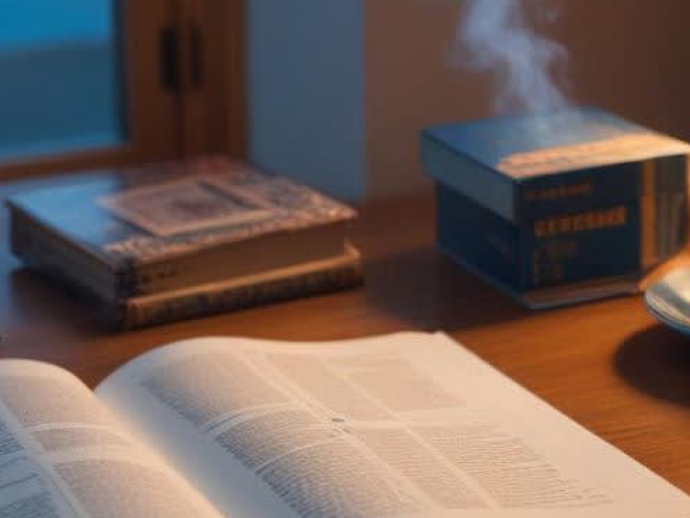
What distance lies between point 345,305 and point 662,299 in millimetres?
237

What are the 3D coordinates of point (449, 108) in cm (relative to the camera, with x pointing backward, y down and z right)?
(-156, -15, 10)

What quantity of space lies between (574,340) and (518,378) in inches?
3.4

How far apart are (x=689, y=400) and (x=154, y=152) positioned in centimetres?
82

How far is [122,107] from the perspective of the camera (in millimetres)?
1683

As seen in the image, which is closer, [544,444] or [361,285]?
[544,444]

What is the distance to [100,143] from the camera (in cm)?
169

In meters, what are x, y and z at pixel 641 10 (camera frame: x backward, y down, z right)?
(-1.62, -0.25, 0.30)

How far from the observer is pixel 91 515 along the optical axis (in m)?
0.76

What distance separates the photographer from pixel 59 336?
1127mm

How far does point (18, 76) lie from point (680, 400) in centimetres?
605

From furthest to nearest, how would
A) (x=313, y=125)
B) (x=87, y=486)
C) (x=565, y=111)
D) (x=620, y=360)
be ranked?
(x=313, y=125), (x=565, y=111), (x=620, y=360), (x=87, y=486)

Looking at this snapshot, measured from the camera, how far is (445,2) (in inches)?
59.7

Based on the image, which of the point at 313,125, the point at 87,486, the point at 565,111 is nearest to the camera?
the point at 87,486

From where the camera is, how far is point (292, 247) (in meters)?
1.21

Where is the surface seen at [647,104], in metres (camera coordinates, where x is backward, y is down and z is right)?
(-1.67, -0.16, 0.32)

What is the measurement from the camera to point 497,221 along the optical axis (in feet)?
3.96

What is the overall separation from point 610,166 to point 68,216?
423 mm

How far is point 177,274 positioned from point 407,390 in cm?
25

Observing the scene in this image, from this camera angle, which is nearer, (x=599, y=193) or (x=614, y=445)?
(x=614, y=445)

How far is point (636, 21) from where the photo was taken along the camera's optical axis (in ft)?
5.30

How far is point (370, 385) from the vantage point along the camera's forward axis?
0.98 meters

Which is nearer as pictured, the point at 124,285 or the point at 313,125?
the point at 124,285
